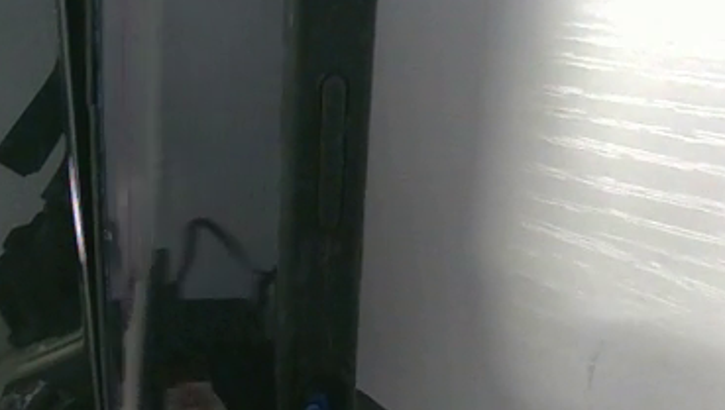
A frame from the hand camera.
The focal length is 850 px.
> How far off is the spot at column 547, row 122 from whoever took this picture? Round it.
About 13 cm.
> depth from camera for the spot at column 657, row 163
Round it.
About 12 cm.
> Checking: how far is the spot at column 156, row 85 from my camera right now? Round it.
About 12 cm.
